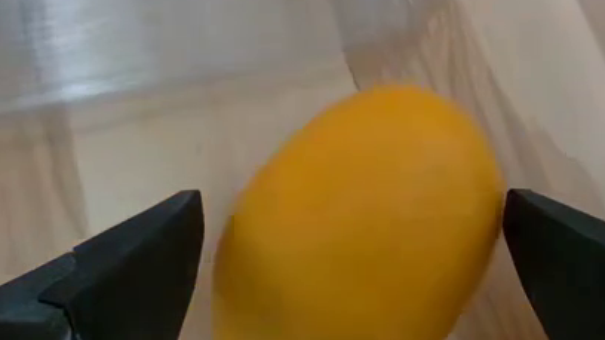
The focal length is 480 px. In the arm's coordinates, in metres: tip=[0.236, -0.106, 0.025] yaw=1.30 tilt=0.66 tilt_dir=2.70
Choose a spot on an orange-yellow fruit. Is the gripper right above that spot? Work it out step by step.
Orange-yellow fruit: at (359, 236)
Where the gripper would land: (354, 214)
Gap right in the picture ≈ -0.001 m
Gap up in the picture ≈ -0.005 m
Picture right, in the arm's axes = (cos(yaw), sin(yaw)) = (cos(1.30), sin(1.30)) = (0.267, 0.964)
Picture up, in the arm's axes = (-sin(yaw), cos(yaw)) = (-0.964, 0.267)
Move = gap right × picture right + gap up × picture up = -0.001 × (0.267, 0.964) + (-0.005) × (-0.964, 0.267) = (0.005, -0.002) m
Goal = tip + move = (0.236, -0.106) + (0.005, -0.002) = (0.241, -0.108) m
Length of the move = √(0.005² + (-0.002)²) = 0.005 m
Lined up (within 0.02 m)? 0.005 < 0.02, so yes
